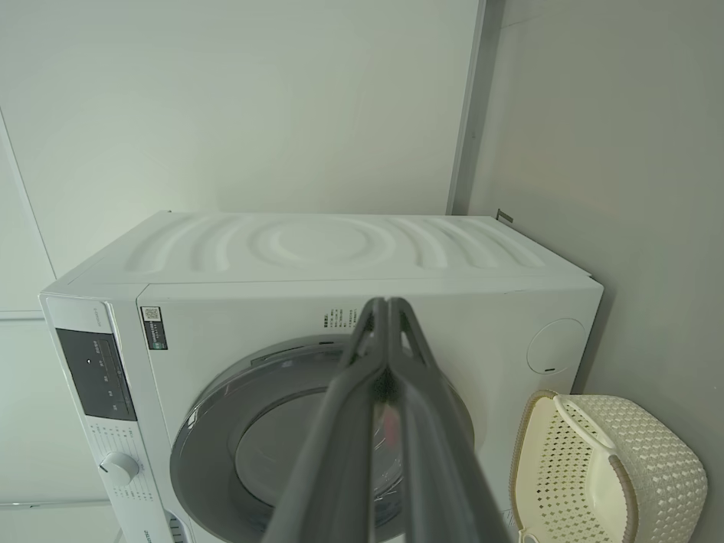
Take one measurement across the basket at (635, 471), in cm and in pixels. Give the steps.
True size ≈ 27.6 cm
Edge pixels: (511, 471), (704, 471)
Size in the image = 704 - 511 = 193 px
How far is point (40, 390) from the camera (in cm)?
102.3
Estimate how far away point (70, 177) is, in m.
0.852
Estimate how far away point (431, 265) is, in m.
0.559
